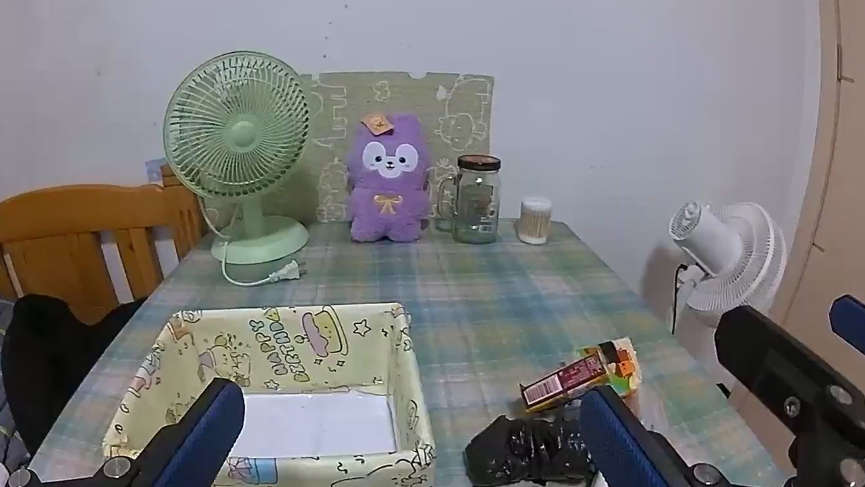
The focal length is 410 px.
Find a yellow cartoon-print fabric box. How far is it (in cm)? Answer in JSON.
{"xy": [300, 347], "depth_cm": 32.3}
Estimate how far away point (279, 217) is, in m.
0.725
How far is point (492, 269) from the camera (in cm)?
59.7
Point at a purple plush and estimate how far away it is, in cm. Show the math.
Pixel: (388, 163)
Opposite edges: (350, 177), (425, 177)
Span in the image = 425 − 350 = 75 px
Actual span ≈ 12.7 cm
Distance from the camera = focal length × actual span / span in the image = 410 × 12.7 / 75 = 69.4 cm
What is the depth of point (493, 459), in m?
0.262
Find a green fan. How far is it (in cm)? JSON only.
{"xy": [238, 116], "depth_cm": 47.6}
